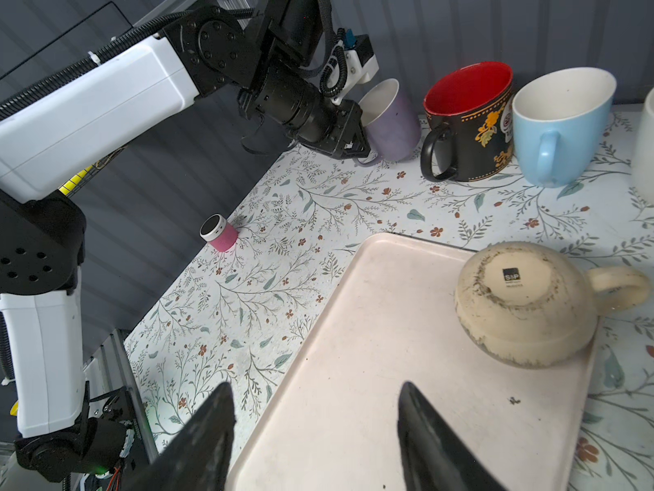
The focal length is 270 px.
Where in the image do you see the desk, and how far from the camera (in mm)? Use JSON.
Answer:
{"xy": [277, 264], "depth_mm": 512}

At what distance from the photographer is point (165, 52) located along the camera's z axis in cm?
22.8

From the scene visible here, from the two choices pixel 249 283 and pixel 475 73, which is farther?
pixel 249 283

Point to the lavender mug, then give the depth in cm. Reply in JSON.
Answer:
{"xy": [390, 123], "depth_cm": 40.1}

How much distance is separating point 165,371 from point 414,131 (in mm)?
572

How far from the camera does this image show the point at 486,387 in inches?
10.51

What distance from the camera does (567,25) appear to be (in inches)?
14.09

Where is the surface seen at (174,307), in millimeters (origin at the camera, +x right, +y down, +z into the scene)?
(-330, 125, 583)

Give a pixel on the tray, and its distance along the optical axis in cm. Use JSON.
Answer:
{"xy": [363, 382], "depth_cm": 32.1}

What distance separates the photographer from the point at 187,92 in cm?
24.6

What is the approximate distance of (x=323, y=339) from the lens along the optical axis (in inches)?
14.80

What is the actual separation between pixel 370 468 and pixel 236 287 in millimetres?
358

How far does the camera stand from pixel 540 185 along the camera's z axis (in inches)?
13.83

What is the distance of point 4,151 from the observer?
20.4 cm

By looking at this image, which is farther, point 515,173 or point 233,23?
point 515,173

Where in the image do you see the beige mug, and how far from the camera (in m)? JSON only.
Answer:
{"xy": [524, 305], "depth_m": 0.212}

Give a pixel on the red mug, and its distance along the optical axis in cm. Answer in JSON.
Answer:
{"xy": [468, 123], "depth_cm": 34.6}

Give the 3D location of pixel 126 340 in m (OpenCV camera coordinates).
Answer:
(-0.443, 0.195, 0.595)

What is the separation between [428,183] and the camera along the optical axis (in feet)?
1.490

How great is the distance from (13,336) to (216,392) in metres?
0.321

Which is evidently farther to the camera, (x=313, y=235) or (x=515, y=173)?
(x=313, y=235)

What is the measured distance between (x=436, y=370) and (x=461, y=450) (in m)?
0.253
